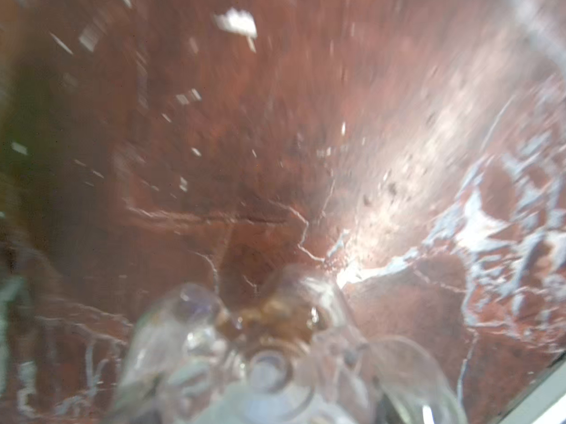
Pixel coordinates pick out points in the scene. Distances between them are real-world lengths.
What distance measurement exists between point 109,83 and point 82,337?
110 mm

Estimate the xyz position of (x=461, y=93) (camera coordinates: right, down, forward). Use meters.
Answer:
(0.061, -0.038, 0.110)

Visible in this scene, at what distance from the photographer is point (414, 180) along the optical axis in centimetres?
11.8

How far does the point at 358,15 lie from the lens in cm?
10.3

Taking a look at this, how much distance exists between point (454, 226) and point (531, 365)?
7.5 cm

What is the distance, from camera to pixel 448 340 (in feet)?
0.45

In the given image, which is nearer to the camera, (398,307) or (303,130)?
(303,130)

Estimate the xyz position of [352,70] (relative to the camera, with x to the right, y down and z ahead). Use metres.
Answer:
(0.023, -0.045, 0.108)

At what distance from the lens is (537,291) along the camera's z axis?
0.429 feet

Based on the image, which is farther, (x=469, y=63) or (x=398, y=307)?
(x=398, y=307)

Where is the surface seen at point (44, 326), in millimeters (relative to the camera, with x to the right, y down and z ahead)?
(-115, 52, 139)

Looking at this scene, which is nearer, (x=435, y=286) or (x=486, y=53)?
(x=486, y=53)

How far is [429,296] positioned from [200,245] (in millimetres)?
98

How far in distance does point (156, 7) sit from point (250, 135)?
0.164ft

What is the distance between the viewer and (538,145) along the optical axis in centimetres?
11.4

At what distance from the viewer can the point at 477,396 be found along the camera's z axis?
14.7cm

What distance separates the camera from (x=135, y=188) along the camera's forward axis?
120mm

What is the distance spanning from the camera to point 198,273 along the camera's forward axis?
0.427ft

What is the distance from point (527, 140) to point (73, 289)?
191mm

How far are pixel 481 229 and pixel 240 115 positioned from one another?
3.98 inches

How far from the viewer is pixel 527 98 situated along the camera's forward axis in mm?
110
